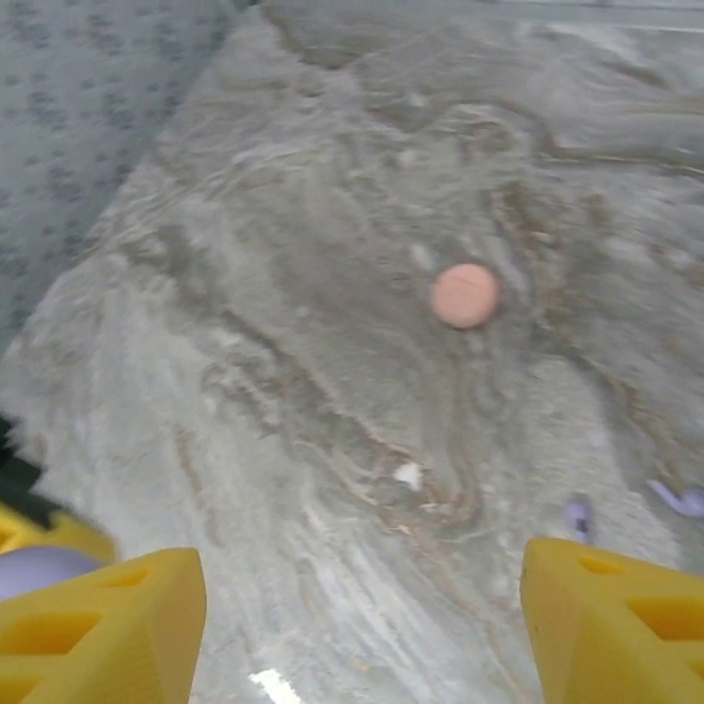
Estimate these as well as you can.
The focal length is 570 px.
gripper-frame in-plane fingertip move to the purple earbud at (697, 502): 7.5in right, 5.5in down.
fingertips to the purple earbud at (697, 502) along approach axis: 7.2in.
